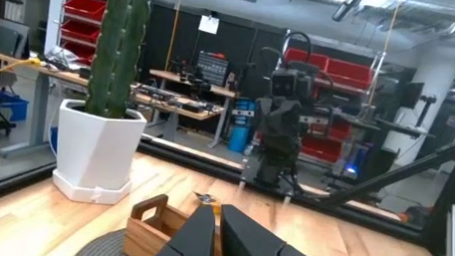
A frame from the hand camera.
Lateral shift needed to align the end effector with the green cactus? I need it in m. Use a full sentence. In the left-right direction, the green cactus is displaced from the claw by 0.104 m to the left.
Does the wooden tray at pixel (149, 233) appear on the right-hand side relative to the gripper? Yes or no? no
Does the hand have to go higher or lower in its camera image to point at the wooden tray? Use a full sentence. Going by the hand-eye camera, the hand must shift toward the wooden tray down.
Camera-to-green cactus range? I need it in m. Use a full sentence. In camera coordinates, the green cactus has a depth of 0.449 m.
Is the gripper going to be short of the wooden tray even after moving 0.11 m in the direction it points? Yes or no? yes
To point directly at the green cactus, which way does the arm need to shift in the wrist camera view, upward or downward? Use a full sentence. As shown by the wrist cam, the gripper reaches the green cactus in aim by moving up.
